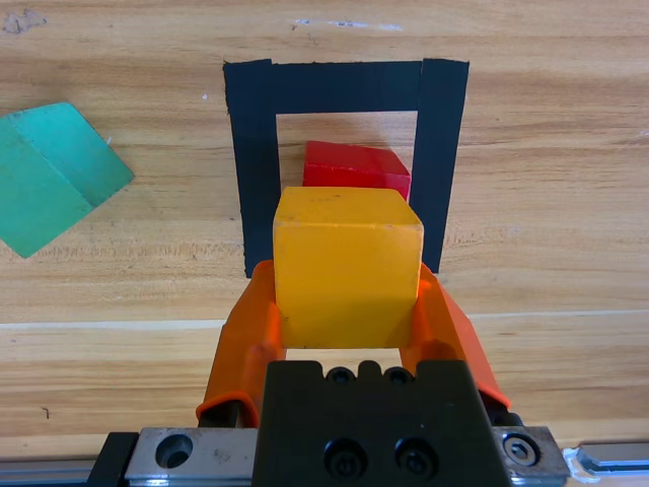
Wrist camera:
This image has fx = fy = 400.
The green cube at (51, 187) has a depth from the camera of 14.4 cm.
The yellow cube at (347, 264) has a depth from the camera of 11.5 cm.
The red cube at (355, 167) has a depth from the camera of 14.8 cm.
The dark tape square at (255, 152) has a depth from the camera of 18.1 cm.
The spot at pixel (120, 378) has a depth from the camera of 24.1 cm.
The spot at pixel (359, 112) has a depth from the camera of 17.4 cm.
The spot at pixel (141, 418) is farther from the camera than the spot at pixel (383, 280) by 13.9 cm.
